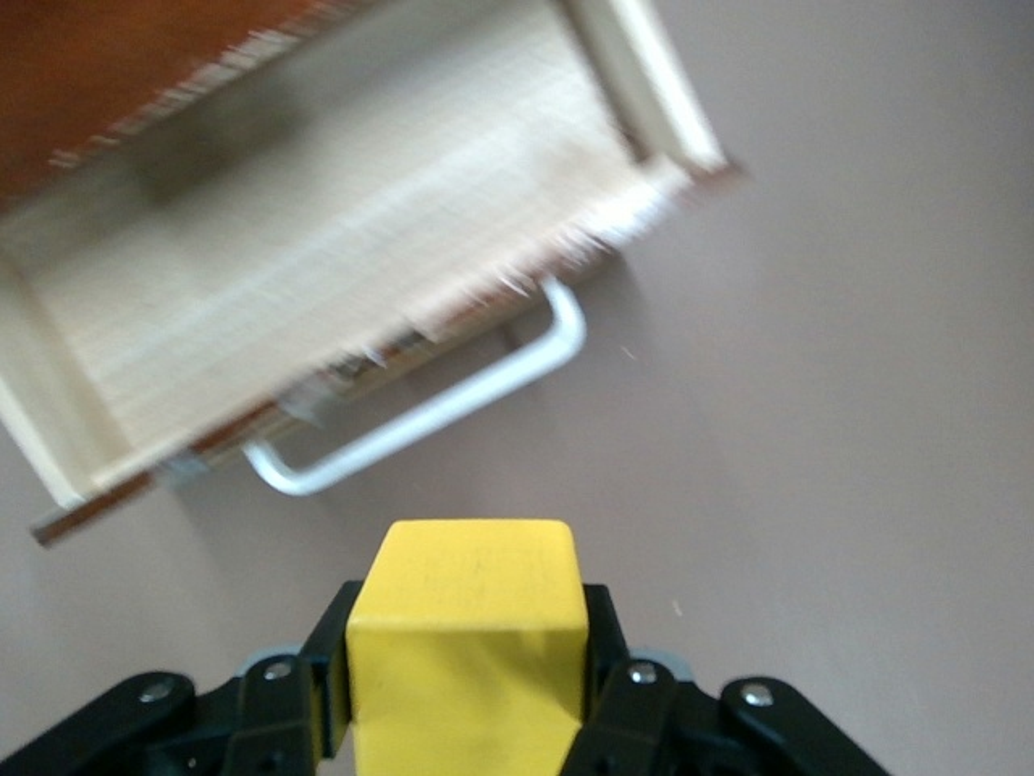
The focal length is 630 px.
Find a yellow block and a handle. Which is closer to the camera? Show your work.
Yellow block: pixel (469, 623), depth: about 12.8 cm
Handle: pixel (558, 346), depth: about 28.7 cm
Compare the depths: 12.8 < 28.7
Answer: yellow block
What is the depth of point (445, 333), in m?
0.25
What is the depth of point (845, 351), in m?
0.43
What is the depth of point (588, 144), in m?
0.30
